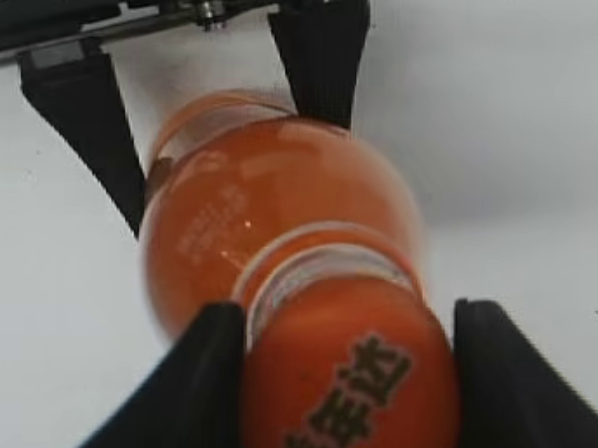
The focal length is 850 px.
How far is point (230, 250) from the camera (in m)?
0.15
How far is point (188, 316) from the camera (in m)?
0.15
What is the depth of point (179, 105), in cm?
34.2
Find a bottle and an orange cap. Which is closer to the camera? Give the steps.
Bottle: at (280, 216), depth: about 14.8 cm
Orange cap: at (350, 398), depth: about 9.9 cm
Depths: 9.9 < 14.8
Answer: orange cap
